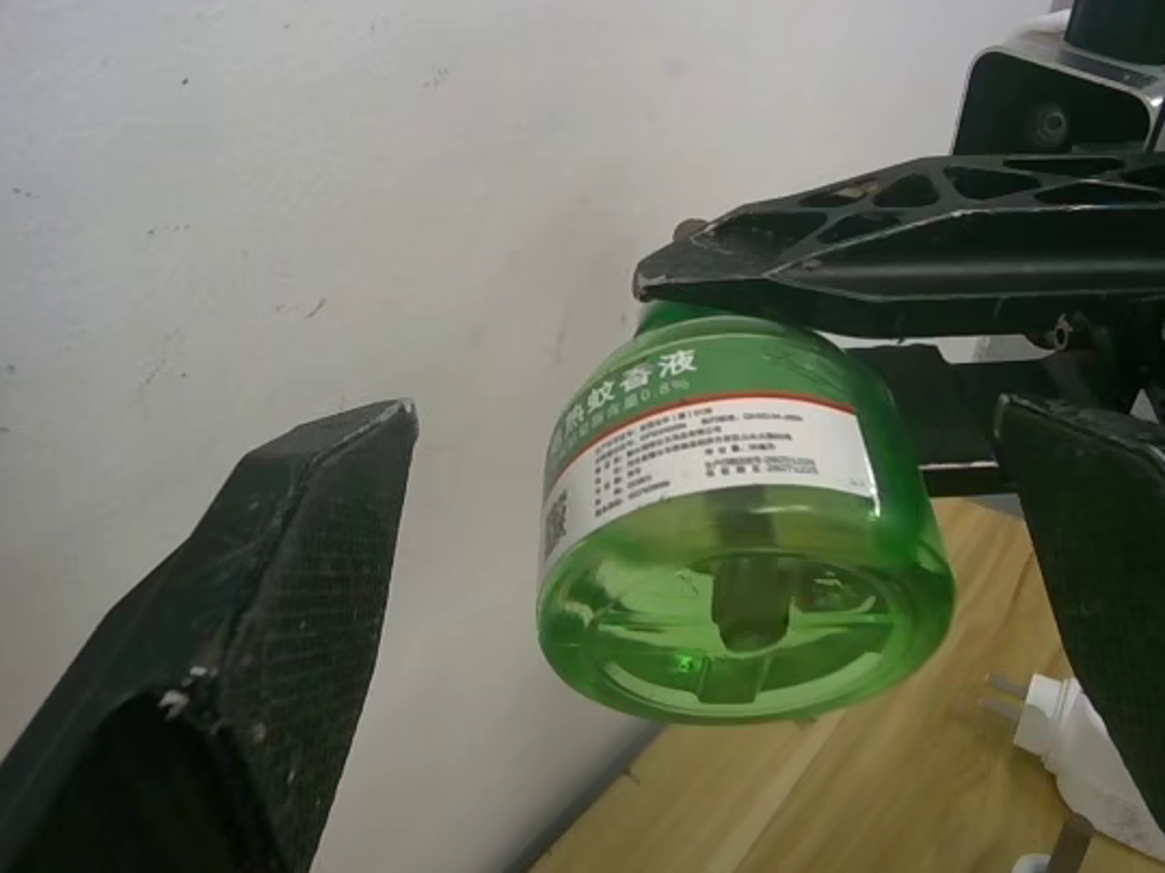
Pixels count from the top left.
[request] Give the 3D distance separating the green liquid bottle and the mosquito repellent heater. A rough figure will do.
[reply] roughly 0.29 m
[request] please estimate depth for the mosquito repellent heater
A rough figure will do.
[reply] roughly 0.30 m
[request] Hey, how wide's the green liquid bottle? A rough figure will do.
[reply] roughly 0.04 m
